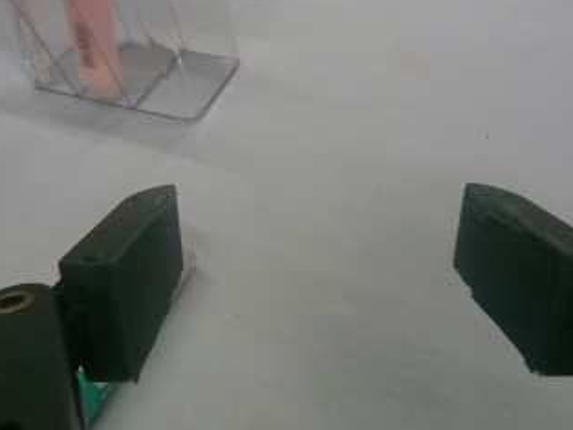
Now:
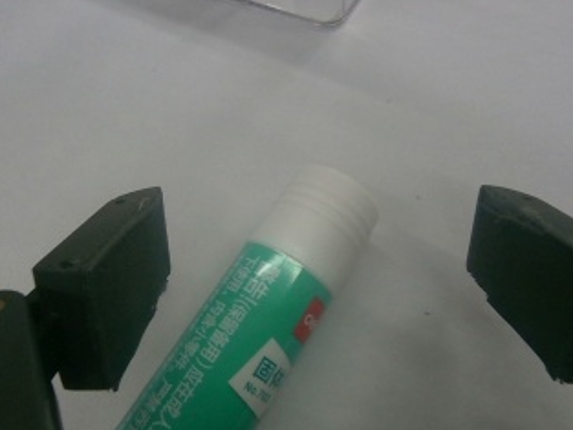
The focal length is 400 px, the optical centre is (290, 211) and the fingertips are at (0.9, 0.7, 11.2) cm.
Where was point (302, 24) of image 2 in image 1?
[174, 122]
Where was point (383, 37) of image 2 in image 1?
[230, 125]
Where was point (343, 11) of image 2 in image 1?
[202, 109]
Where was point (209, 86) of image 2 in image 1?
[105, 174]
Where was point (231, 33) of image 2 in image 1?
[124, 133]
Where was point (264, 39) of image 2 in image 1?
[146, 135]
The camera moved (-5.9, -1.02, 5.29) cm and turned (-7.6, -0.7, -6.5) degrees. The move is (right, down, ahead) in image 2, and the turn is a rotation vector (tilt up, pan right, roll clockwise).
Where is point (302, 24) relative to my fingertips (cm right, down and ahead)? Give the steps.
Same point in image 1: (174, 122)
Lens distortion: small
With the camera's turn undone = (174, 122) rotated by (7.6, 0.7, 6.5) degrees = (189, 52)
Shift in x = 189 - 302 = -113 px
Pixels from centre = 189 - 290 = -101 px
Depth = (focal length · move right - pixels from centre · move ahead) / shift = (400 · (-5.9) - (-101) · 5.29) / (-113) = (-2360 - (-534.29)) / (-113) = -1825.71 / (-113) = 16.2 cm
Right of the camera = (x - centre x) · depth / focal length = (302 - 290) · 16.2 / 400 = 0.5 cm
Down from the camera = (y - centre y) · depth / focal length = (24 - 211) · 16.2 / 400 = -7.6 cm
Offset = (right, down, depth) - fingertips = (0.5, -7.6, 16.2) - (0.9, 0.7, 11.2) = (-0.4, -8.3, 5.0) cm
If I closed now, would that point be between the fingertips? no
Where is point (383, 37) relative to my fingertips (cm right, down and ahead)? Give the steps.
Same point in image 1: (230, 125)
Lens distortion: small
With the camera's turn undone = (230, 125) rotated by (7.6, 0.7, 6.5) degrees = (246, 61)
Shift in x = 246 - 383 = -137 px
Pixels from centre = 246 - 290 = -44 px
Depth = (focal length · move right - pixels from centre · move ahead) / shift = (400 · (-5.9) - (-44) · 5.29) / (-137) = (-2360 - (-232.76)) / (-137) = -2127.24 / (-137) = 15.5 cm
Right of the camera = (x - centre x) · depth / focal length = (383 - 290) · 15.5 / 400 = 3.6 cm
Down from the camera = (y - centre y) · depth / focal length = (37 - 211) · 15.5 / 400 = -6.7 cm
Offset = (right, down, depth) - fingertips = (3.6, -6.7, 15.5) - (0.9, 0.7, 11.2) = (2.7, -7.4, 4.3) cm
If I closed now, would that point be between the fingertips? no
